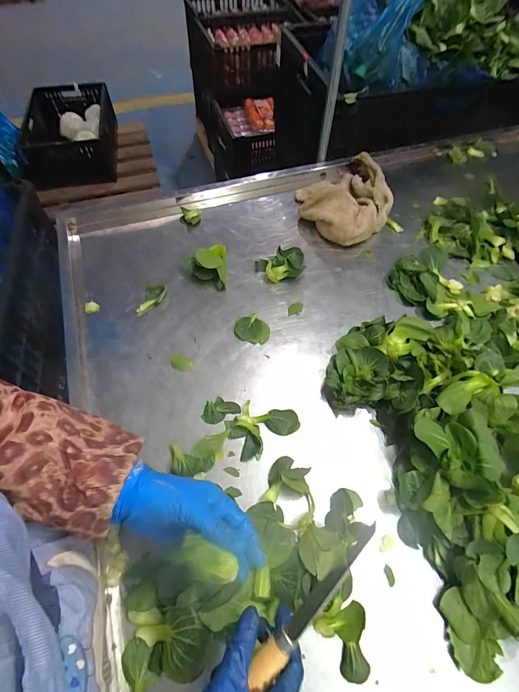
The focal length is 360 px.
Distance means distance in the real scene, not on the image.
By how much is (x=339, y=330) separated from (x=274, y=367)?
12.5 centimetres

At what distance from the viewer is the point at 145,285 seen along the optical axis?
618 mm

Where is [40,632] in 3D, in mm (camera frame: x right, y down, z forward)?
(-120, 157, 195)

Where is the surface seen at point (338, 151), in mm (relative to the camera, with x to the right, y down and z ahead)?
(179, -444, 813)

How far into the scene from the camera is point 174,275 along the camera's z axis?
24.67 inches

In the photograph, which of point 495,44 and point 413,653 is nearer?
point 413,653

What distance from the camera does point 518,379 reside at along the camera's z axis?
0.47m

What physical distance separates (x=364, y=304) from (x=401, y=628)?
435 millimetres

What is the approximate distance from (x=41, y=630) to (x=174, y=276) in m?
0.51

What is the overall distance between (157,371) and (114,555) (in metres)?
0.24

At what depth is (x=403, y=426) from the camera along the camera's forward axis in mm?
467

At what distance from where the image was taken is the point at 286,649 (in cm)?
27.5

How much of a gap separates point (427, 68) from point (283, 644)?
37.25 inches

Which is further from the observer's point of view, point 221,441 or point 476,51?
point 476,51

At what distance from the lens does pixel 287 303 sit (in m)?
0.60

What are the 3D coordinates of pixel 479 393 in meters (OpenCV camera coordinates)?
(0.267, 0.057, 0.433)

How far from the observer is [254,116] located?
1.50 meters

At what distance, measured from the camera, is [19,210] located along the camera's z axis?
67.1cm

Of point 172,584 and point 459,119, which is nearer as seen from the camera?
point 172,584

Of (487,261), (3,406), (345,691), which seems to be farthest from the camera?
(487,261)

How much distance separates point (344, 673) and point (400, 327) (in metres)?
0.41

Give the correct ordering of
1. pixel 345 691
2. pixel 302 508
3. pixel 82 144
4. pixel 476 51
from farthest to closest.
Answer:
pixel 82 144 → pixel 476 51 → pixel 302 508 → pixel 345 691

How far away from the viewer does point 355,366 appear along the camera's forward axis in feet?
1.64
